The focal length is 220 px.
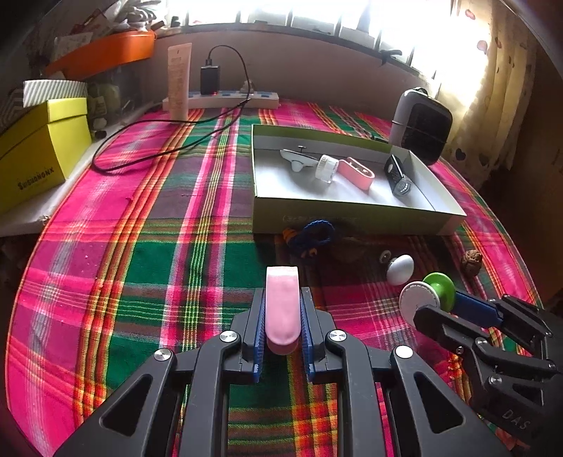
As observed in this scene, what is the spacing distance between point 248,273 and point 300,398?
8.8 cm

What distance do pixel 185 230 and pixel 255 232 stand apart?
57 millimetres

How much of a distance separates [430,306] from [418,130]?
0.330 metres

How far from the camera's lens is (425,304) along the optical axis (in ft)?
0.362

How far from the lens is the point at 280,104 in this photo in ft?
1.444

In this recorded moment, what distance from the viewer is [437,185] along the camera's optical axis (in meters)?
0.226

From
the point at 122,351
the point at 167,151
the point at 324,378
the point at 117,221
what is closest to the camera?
the point at 324,378

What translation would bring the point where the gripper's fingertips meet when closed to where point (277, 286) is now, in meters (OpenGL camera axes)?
(-0.002, 0.010, 0.019)

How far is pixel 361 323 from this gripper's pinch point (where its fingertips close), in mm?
59

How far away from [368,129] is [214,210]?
41.8cm

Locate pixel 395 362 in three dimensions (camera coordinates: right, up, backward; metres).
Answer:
(0.041, -0.044, -0.060)

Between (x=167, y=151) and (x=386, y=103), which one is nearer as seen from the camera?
(x=167, y=151)

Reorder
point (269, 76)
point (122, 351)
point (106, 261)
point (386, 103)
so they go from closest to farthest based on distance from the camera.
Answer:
1. point (122, 351)
2. point (106, 261)
3. point (269, 76)
4. point (386, 103)

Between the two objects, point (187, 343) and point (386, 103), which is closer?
point (187, 343)

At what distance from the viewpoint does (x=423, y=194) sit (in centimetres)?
25.6

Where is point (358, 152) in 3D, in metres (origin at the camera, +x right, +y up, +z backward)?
(0.108, 0.121, -0.273)

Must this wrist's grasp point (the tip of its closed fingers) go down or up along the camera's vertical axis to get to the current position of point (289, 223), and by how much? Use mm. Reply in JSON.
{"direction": "up", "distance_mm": 46}

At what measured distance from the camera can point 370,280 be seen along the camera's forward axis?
0.154 metres

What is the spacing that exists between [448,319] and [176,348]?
0.157 m

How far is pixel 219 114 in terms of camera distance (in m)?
0.352

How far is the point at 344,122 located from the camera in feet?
1.360

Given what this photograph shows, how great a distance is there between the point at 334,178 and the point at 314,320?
185mm

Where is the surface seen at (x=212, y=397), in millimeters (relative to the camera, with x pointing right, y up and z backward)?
(-20, -46, -49)

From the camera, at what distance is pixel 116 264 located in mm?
130

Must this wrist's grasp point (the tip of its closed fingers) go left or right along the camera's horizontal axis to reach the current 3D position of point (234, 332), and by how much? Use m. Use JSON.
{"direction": "left", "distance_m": 0.019}

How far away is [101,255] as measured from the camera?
0.131 m

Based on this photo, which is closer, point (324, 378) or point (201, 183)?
point (324, 378)
